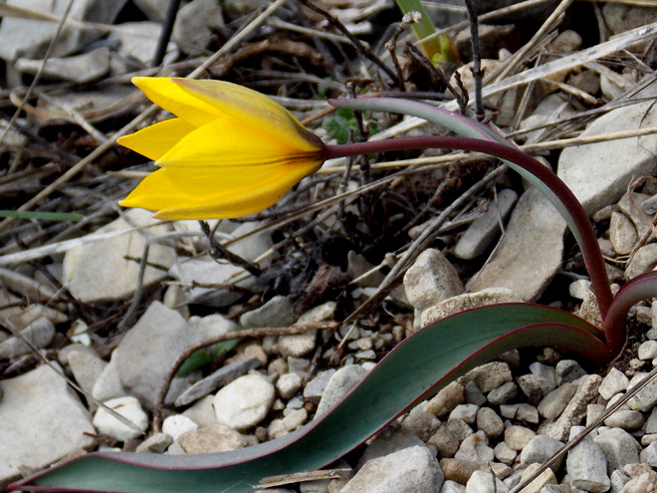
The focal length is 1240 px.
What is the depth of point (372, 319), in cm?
32.8
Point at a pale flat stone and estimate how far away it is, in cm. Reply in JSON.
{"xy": [620, 152], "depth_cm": 32.1}
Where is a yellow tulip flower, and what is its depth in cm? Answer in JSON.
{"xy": [218, 150], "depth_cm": 23.1}
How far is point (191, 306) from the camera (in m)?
0.35
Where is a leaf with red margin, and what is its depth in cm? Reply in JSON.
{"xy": [343, 418], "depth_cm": 27.6}
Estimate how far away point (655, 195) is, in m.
0.31
